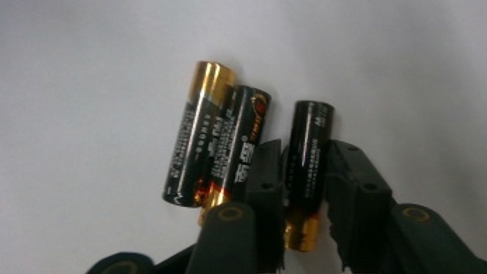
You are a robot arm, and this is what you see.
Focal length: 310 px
<question>Find the true width of the battery seen at (213, 84). [cm]</question>
<answer>About 1.4cm.</answer>
<question>Longest side of the battery seen at (213, 84) — how long (cm)?</question>
<answer>About 4.8cm.</answer>
<question>What is the depth value of the battery seen at (213, 84) (cm)?</question>
<answer>About 10.1cm.</answer>
